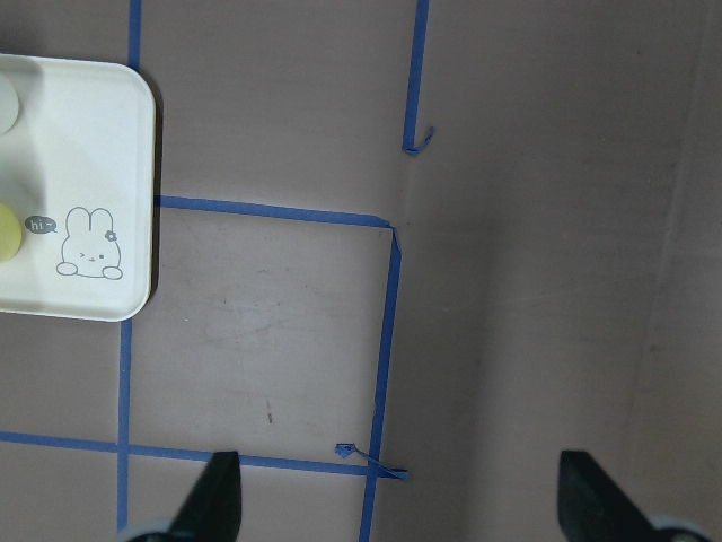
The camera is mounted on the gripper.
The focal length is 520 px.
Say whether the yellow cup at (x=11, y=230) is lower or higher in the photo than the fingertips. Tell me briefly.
The yellow cup at (x=11, y=230) is higher in the photo.
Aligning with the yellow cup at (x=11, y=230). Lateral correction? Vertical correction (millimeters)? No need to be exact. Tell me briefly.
318 millimetres to the left and 61 millimetres up, then it's aligned.
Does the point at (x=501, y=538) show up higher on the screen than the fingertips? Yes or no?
No.
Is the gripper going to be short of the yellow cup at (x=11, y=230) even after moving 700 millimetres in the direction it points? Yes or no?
no
